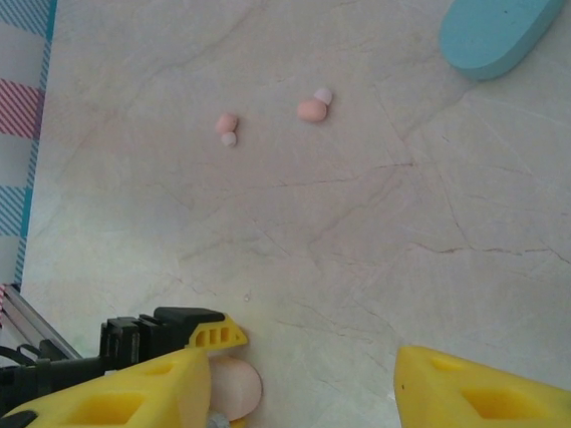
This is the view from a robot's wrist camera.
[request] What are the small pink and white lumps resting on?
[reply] the marbled surface
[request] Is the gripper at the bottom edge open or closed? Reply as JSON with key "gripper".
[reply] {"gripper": "open"}
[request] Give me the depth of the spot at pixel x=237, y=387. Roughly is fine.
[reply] ~277 millimetres
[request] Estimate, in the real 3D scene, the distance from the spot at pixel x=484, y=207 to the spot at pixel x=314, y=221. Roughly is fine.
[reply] ~108 millimetres
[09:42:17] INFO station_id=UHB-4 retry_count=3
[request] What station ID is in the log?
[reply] The station ID in the log is UHB-4.
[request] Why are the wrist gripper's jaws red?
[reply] They aren't red; the gripper's jaws are yellow.
